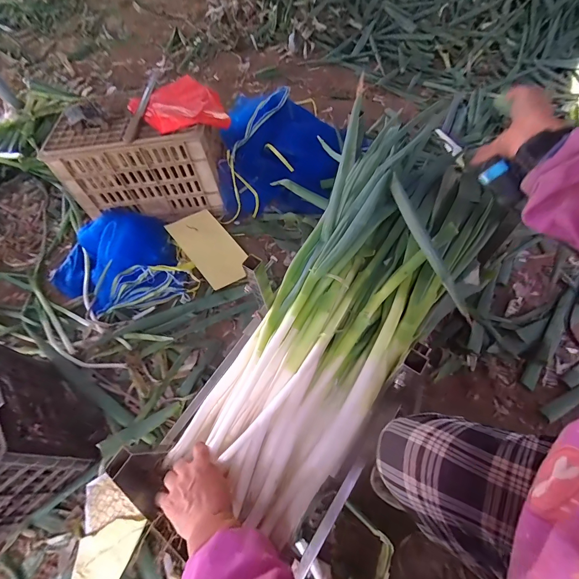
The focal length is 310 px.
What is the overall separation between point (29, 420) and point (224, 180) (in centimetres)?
81.7

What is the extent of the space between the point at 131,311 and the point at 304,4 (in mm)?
1901

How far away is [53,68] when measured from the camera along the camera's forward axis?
1.812 m

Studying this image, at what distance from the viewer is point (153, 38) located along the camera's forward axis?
1.918 meters

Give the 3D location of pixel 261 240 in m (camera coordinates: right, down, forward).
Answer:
(-0.096, -0.165, 1.040)

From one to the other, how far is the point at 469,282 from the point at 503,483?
33.9cm

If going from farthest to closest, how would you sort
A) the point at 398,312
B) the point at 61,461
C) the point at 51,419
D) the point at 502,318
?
1. the point at 502,318
2. the point at 51,419
3. the point at 61,461
4. the point at 398,312

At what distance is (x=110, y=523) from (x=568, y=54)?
2409 mm

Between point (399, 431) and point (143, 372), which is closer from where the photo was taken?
point (399, 431)

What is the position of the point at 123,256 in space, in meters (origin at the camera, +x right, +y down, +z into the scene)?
(-0.490, -0.097, 0.911)

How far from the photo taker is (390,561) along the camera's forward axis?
0.619m

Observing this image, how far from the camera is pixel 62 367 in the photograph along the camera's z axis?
0.845 meters

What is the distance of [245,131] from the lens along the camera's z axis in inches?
43.83

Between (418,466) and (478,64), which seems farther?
(478,64)

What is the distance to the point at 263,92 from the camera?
61.39 inches

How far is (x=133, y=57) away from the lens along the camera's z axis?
184.3 cm

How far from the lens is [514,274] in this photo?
91.2 cm

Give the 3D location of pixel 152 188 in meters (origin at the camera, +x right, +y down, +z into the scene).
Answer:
(-0.448, -0.329, 1.007)

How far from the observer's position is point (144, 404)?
0.771 meters

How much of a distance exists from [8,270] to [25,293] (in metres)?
0.134

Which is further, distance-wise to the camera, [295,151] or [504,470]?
[295,151]

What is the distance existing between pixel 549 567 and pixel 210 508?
0.332 metres

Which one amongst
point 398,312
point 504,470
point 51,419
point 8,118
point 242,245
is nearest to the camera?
point 504,470
